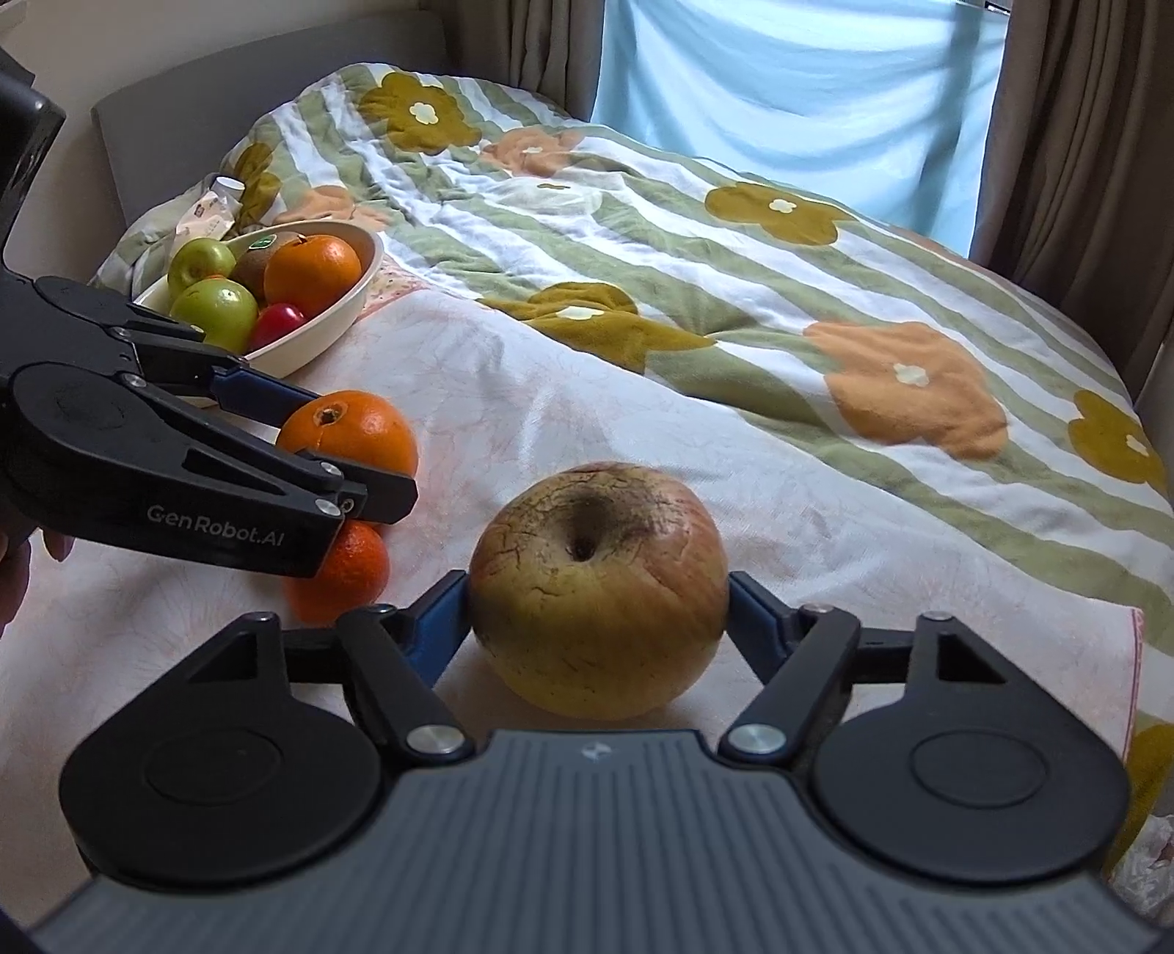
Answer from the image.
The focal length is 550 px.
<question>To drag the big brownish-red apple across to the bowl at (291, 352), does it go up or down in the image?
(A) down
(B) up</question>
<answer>(B) up</answer>
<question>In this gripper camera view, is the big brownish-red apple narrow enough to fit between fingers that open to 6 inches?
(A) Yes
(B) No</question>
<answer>(A) Yes</answer>
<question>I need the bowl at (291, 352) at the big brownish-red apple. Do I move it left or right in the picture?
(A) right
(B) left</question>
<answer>(A) right</answer>
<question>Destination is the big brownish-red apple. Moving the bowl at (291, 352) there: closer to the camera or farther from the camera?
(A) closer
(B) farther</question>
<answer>(A) closer</answer>
